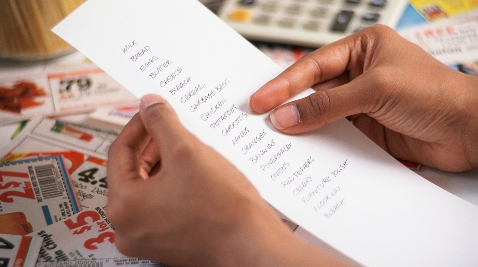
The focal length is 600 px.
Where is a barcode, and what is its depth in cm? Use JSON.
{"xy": [48, 181], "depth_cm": 40.3}
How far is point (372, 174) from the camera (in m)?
0.380
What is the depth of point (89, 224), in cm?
37.5
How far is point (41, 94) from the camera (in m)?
0.470
